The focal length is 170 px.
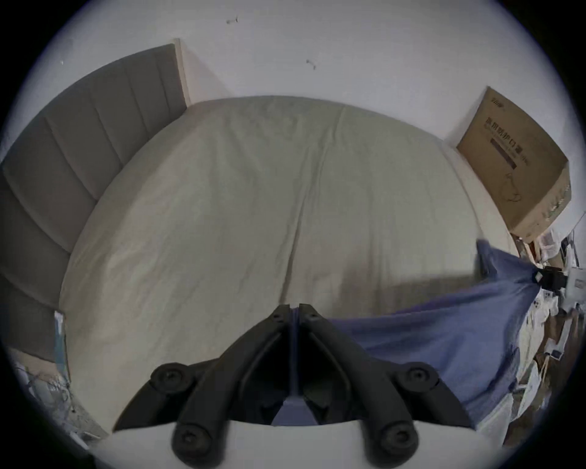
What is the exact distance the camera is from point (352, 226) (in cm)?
26.0

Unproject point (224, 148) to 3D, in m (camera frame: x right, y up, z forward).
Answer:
(-0.160, 0.202, 0.354)

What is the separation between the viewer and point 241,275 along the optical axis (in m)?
0.212

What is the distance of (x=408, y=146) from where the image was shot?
17.76 inches

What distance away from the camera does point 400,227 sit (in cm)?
26.7

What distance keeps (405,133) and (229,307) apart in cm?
79.3

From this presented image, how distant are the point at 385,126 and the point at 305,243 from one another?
1.959 feet

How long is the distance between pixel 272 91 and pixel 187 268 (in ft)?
2.610

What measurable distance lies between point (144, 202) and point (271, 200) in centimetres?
26.8

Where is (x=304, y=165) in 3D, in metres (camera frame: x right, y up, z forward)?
(0.022, 0.138, 0.328)

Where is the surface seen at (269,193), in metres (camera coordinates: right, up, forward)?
(-0.040, 0.070, 0.284)

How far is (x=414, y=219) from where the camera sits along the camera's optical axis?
0.281 metres

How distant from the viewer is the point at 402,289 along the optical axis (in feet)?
0.693

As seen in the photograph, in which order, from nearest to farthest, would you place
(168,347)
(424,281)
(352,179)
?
(168,347), (424,281), (352,179)

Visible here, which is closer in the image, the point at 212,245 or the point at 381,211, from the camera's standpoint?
the point at 212,245

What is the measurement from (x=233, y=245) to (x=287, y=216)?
0.299ft

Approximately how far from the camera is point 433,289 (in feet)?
0.692

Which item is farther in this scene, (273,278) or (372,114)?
(372,114)

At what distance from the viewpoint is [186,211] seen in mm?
258

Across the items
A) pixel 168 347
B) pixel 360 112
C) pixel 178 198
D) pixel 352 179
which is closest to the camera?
pixel 168 347

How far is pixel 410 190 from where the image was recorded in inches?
12.77

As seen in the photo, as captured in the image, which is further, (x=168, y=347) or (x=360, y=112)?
(x=360, y=112)

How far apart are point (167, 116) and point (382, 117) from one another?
2.973 feet
